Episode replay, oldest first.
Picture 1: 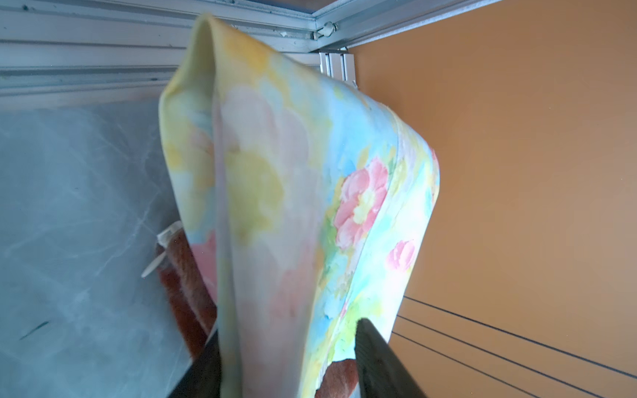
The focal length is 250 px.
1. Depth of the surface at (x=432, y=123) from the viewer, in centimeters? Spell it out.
twenty-eight centimetres
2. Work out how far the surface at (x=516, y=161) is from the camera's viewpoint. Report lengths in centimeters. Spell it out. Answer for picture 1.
twenty-five centimetres
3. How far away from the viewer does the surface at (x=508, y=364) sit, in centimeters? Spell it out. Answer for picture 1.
thirty-three centimetres
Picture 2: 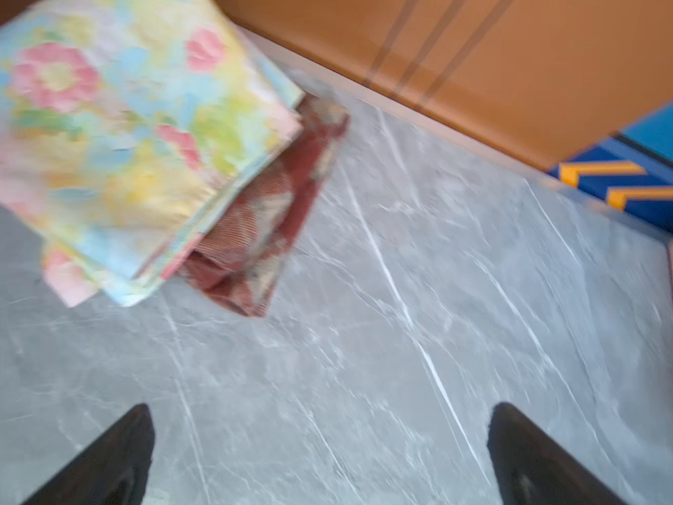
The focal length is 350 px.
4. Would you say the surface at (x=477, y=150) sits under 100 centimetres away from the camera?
yes
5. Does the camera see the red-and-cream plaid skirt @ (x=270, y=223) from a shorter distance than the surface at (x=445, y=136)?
yes
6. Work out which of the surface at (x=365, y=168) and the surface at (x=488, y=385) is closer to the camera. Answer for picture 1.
the surface at (x=365, y=168)
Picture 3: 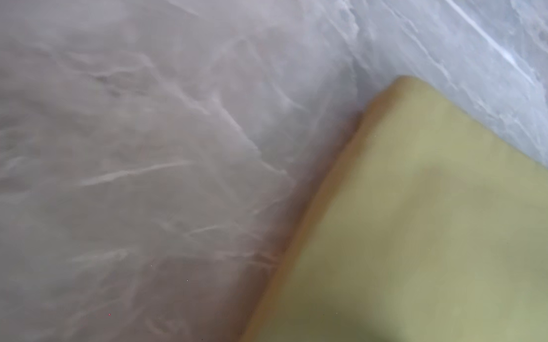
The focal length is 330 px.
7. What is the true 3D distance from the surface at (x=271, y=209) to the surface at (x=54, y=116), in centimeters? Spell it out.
seven centimetres
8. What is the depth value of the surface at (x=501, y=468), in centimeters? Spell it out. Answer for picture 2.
ten centimetres
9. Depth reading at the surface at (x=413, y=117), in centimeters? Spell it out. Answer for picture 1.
twenty-nine centimetres
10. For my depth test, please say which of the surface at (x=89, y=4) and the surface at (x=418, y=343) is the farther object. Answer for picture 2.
the surface at (x=418, y=343)
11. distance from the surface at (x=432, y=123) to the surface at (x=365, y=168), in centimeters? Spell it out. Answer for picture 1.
twenty-one centimetres
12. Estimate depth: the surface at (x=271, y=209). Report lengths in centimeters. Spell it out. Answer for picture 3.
eleven centimetres
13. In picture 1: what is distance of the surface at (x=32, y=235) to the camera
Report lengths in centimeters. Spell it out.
nine centimetres
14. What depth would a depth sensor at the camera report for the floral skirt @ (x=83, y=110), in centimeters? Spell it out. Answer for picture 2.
twenty-three centimetres
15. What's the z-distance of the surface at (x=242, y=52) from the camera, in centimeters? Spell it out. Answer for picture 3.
twelve centimetres
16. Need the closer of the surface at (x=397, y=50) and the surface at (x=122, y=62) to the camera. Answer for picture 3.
the surface at (x=122, y=62)
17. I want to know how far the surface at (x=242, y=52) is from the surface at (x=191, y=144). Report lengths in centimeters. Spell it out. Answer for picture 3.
three centimetres
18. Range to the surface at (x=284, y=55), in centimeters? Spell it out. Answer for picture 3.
twelve centimetres
